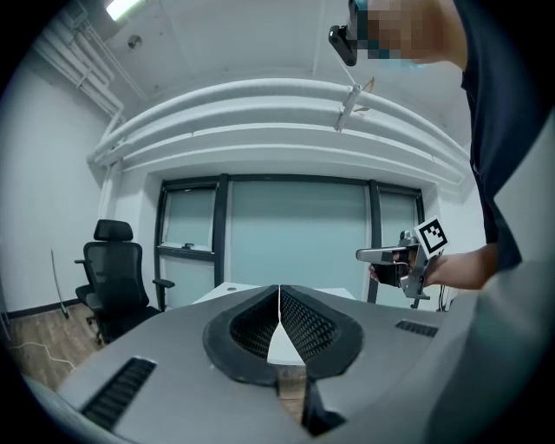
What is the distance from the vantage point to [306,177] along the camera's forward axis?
139.6 centimetres

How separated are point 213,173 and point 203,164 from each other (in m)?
0.228

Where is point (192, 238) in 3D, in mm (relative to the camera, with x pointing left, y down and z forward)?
(1033, 211, 1403)

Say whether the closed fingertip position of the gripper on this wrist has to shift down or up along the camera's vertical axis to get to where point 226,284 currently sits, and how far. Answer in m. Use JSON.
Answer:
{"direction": "down", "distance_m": 0.433}

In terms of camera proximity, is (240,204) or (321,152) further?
(240,204)

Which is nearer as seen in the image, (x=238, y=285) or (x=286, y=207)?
(x=238, y=285)

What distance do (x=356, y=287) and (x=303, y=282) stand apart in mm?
652

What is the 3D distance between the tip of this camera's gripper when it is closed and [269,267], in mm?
1334

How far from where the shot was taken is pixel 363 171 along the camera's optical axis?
3.838 ft

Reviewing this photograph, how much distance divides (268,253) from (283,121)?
1.241 meters

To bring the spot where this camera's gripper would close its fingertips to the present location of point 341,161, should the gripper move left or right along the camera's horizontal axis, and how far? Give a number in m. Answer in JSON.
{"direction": "right", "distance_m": 0.568}

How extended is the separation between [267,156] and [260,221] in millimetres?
668

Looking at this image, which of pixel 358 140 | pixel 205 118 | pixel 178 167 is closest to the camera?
pixel 205 118

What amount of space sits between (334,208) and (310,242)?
0.465 metres

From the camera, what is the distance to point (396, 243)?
1327mm

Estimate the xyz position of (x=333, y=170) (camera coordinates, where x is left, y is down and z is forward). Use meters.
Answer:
(-0.557, -0.524, 1.236)

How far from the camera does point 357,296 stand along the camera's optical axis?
129.8cm

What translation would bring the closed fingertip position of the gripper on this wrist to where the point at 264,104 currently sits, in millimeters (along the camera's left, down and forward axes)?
(118, -918, 664)

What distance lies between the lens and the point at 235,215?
56.01 inches

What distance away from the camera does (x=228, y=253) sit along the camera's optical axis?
1.376m

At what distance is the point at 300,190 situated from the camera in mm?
1434

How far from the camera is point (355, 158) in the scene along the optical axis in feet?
3.595

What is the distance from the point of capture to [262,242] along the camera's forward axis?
1.389 meters

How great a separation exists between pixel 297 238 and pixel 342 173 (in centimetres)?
86.6

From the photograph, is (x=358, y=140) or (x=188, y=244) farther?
(x=188, y=244)

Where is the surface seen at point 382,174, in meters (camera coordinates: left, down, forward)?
(-1.140, -0.514, 1.175)

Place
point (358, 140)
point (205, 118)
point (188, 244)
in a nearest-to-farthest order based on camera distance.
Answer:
point (205, 118) < point (358, 140) < point (188, 244)
